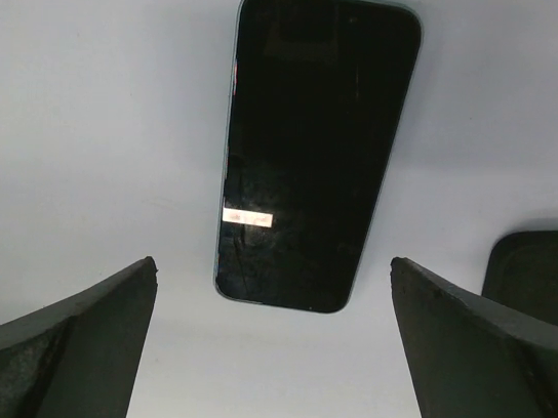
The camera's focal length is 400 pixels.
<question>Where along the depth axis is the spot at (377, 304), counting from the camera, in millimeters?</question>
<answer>Roughly 218mm from the viewpoint.</answer>
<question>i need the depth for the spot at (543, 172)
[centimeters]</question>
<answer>Roughly 18.6cm.</answer>
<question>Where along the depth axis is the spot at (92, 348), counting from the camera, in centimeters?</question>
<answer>It's 9.8cm away.</answer>
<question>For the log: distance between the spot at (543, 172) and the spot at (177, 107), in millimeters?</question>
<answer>Best guess: 169mm.</answer>
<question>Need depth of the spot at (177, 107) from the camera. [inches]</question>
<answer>Roughly 6.9in.</answer>
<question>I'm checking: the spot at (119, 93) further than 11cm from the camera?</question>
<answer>Yep</answer>
